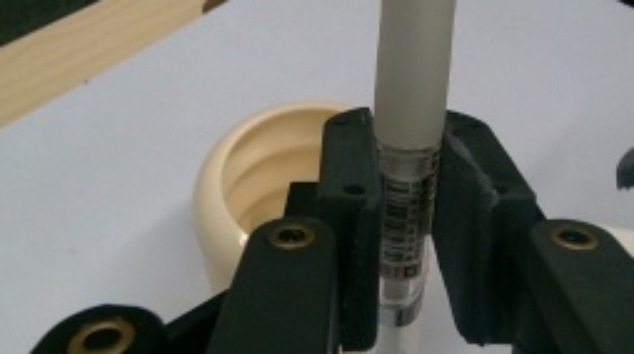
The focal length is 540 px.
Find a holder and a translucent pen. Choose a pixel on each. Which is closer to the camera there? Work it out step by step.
Holder: at (253, 178), depth: about 26.3 cm
Translucent pen: at (410, 103), depth: about 9.2 cm
Comparison: 9.2 < 26.3
Closer: translucent pen
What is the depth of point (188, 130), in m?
0.356
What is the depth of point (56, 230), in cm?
30.2
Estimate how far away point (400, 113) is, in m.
0.093
